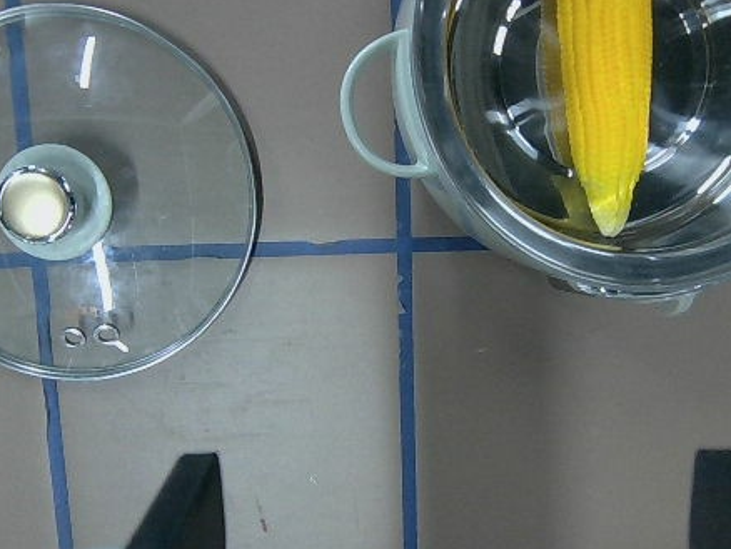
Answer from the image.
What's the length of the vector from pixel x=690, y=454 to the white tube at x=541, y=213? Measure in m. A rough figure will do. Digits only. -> not found
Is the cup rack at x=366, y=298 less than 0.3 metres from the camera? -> not in frame
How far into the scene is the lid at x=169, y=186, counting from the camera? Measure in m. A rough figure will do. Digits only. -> 0.51
